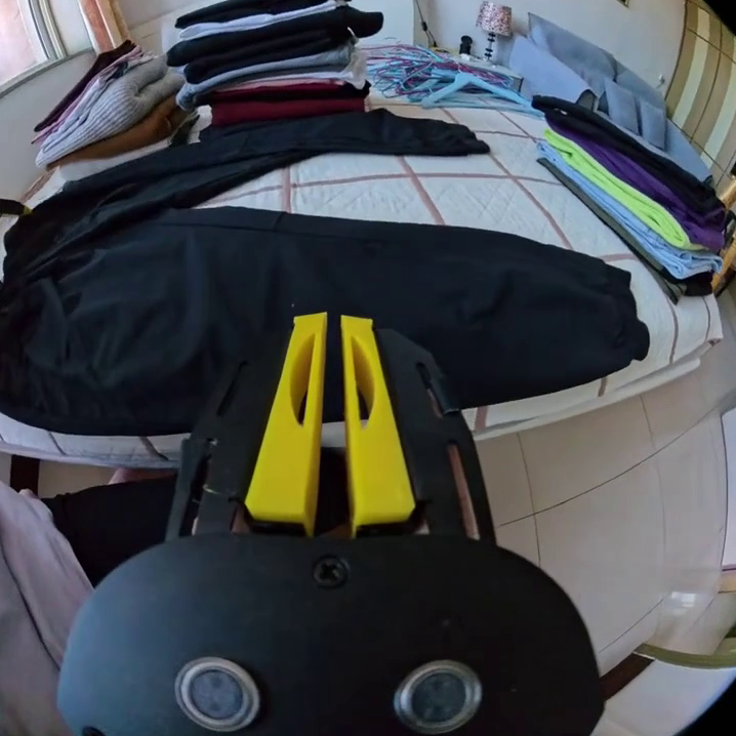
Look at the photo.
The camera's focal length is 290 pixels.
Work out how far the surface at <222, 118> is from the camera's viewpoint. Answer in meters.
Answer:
The depth is 0.389 meters.
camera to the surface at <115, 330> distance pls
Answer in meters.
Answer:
The depth is 0.240 meters.
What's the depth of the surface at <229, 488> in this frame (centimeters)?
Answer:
Roughly 6.1 centimeters.
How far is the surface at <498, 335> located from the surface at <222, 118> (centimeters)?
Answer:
Approximately 62.5 centimeters.
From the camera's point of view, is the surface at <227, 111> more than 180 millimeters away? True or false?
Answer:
True
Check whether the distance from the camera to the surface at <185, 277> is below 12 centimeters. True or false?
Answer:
False
